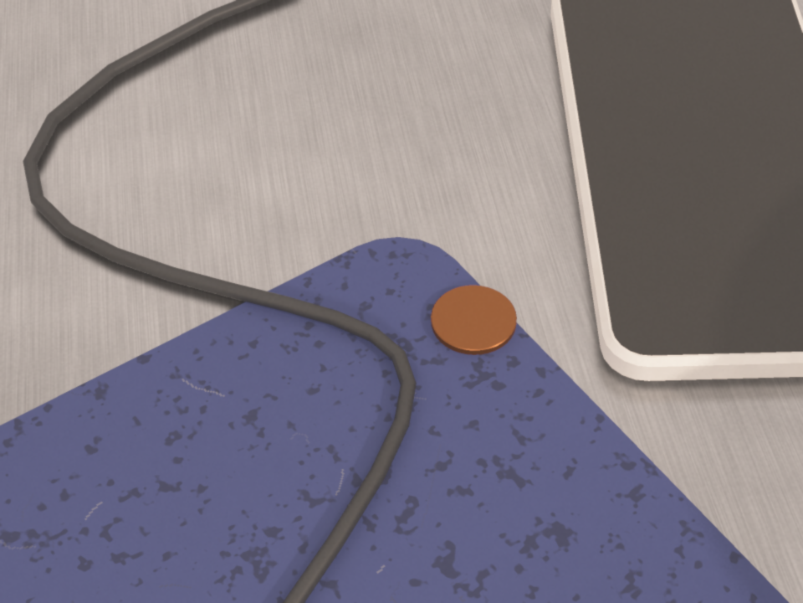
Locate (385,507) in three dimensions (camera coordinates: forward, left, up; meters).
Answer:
(0.289, 0.003, -0.043)

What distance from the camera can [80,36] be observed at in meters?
0.395

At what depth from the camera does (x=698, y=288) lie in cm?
31.7

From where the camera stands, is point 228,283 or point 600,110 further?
point 600,110

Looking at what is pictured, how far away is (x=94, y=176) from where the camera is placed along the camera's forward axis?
0.357 m

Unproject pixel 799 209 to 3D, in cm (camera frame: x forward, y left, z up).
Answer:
(33.3, -9.6, 2.2)

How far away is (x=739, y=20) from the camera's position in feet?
1.253

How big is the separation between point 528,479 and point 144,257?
0.109 metres

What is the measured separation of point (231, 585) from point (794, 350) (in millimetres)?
133

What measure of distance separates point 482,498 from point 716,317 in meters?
0.070

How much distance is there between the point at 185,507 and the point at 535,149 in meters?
0.136

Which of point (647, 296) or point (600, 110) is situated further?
point (600, 110)

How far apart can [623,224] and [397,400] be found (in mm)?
73

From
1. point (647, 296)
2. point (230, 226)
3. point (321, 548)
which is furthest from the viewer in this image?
point (230, 226)

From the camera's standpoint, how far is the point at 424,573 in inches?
10.97

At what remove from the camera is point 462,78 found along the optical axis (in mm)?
380

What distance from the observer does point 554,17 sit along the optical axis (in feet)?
1.271

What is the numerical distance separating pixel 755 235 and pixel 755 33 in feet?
0.255

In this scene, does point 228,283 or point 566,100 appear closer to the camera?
point 228,283

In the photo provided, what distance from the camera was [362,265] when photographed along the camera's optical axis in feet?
1.097

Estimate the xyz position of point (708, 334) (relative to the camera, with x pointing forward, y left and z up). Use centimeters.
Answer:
(30.8, -6.9, -0.7)

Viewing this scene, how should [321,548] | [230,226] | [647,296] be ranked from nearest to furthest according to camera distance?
[321,548], [647,296], [230,226]

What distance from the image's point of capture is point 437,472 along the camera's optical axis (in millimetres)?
295
